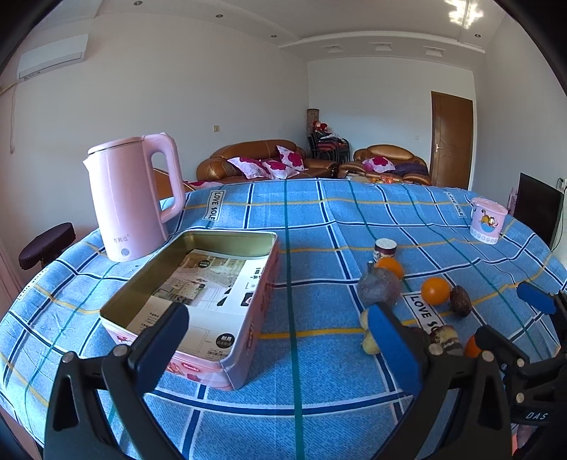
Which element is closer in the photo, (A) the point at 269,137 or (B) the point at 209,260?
(B) the point at 209,260

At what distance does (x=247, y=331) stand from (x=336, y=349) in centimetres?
8.4

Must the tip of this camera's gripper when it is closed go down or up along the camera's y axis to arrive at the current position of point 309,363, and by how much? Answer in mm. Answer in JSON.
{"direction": "down", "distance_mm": 70}

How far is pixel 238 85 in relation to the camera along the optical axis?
2.516 m

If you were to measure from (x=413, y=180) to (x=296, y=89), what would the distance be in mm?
2824

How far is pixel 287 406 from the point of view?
130mm

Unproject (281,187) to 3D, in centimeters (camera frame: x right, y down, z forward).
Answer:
(1.1, -12.5, 48.6)

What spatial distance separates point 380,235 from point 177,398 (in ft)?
1.264

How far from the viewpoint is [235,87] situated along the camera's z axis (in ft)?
8.177

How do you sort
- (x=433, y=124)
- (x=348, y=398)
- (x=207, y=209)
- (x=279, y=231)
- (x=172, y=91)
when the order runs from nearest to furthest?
(x=348, y=398)
(x=279, y=231)
(x=207, y=209)
(x=172, y=91)
(x=433, y=124)

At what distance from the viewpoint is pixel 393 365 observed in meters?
0.070

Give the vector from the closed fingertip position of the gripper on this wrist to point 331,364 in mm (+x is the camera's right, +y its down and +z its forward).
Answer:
(47, 70, 30)

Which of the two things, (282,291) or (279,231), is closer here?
(282,291)

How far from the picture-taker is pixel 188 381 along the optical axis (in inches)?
5.85

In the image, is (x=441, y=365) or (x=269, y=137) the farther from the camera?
(x=269, y=137)

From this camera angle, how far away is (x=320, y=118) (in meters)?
4.019

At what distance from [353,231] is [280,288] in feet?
0.610

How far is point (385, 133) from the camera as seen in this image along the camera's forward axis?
11.224ft

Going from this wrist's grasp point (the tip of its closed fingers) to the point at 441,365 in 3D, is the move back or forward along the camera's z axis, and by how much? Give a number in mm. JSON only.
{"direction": "back", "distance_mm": 80}

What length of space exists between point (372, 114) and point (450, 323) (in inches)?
174.72

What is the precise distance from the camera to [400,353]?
68 mm

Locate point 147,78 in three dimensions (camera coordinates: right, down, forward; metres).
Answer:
(-1.402, -1.772, 1.506)

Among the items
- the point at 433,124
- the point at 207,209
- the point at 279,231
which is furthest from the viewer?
the point at 433,124

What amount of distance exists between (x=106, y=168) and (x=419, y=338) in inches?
16.64

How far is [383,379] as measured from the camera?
138mm

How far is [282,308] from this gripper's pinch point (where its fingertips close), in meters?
0.107

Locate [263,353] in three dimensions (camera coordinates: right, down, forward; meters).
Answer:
(-0.012, 0.101, 0.179)
